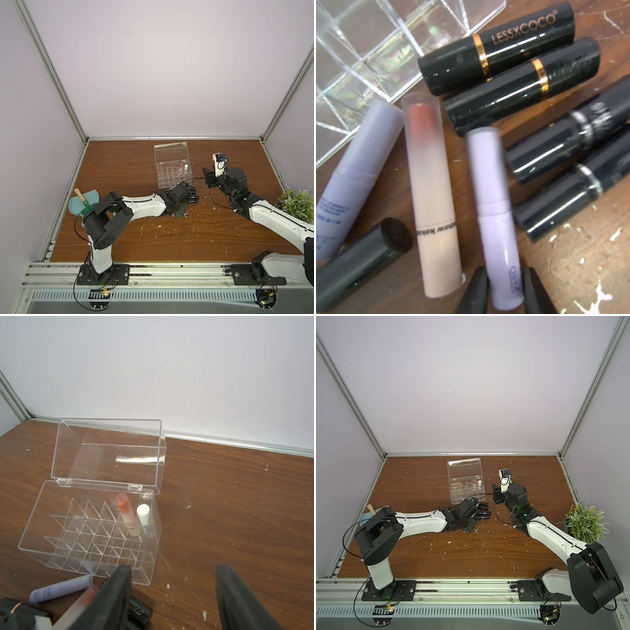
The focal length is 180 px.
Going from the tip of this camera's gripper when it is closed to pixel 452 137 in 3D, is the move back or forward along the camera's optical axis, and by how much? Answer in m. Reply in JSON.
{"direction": "forward", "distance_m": 0.018}

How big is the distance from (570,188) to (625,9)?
0.111 m

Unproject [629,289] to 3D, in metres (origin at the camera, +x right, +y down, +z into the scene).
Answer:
(0.086, 0.068, 0.079)

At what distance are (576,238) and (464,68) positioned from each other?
0.342 feet

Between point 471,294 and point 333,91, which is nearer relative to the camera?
point 471,294

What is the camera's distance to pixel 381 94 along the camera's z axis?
11.6 cm

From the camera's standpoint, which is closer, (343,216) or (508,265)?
(508,265)

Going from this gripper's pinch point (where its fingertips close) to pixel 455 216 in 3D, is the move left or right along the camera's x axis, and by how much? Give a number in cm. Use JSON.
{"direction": "left", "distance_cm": 2.6}

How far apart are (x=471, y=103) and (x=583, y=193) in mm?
67

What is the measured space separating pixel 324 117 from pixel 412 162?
65 millimetres

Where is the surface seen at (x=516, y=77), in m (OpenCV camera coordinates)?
(0.022, -0.036, 0.087)

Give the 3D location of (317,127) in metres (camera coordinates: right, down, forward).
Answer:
(-0.088, -0.015, 0.120)

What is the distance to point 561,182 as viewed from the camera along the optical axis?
79 mm

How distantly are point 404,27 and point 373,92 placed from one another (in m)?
0.040

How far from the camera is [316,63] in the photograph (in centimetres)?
12.7

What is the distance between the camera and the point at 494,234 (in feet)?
0.264

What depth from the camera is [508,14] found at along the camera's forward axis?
0.112 metres

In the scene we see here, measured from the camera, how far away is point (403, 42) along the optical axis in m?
0.118

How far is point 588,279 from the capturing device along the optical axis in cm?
8.4

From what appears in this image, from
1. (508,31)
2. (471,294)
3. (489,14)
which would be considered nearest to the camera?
(471,294)

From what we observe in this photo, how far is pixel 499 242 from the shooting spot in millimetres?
79

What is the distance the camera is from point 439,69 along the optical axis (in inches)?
3.79

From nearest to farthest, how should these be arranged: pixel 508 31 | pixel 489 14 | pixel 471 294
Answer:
pixel 471 294
pixel 508 31
pixel 489 14

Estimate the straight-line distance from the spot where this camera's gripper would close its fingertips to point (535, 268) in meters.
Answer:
0.018

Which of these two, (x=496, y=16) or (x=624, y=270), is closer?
(x=624, y=270)

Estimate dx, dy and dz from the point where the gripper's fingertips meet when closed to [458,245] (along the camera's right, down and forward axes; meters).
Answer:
(-0.024, -0.013, 0.004)

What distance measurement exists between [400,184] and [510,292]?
8.0 cm
